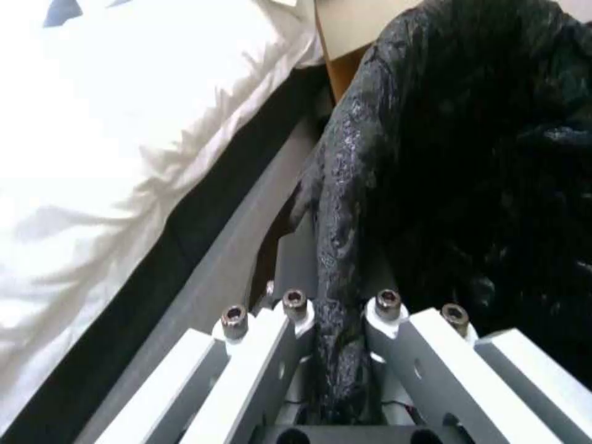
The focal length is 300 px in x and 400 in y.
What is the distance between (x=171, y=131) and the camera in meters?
0.513

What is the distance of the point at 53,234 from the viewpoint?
36.2 centimetres

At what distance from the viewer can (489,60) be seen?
0.507 ft

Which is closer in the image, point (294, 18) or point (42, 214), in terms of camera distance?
point (42, 214)

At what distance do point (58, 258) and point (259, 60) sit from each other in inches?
20.55

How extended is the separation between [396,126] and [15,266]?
413 millimetres

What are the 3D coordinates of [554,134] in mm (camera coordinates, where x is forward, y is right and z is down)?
(166, 142, -38)

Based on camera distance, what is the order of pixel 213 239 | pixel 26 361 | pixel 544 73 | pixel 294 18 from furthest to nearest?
1. pixel 294 18
2. pixel 213 239
3. pixel 26 361
4. pixel 544 73

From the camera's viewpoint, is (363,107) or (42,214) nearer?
(363,107)

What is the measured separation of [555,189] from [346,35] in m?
0.878

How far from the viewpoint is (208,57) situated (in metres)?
0.602

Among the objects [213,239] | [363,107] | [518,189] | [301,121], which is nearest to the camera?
[363,107]

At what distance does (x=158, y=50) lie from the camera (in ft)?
1.724

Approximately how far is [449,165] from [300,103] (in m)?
0.891

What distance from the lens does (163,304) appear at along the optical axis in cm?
53.4

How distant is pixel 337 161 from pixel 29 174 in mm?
409

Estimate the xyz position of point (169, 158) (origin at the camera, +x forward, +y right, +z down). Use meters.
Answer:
(0.507, -0.215, -0.084)

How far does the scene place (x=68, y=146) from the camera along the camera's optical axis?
388 mm

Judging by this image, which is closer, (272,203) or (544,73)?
(544,73)

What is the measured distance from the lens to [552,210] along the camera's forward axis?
183 mm

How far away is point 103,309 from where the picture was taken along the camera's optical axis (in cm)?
42.0

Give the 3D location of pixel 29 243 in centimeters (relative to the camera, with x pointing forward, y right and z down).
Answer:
(34.2, -30.7, 1.6)

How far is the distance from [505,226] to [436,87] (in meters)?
0.099
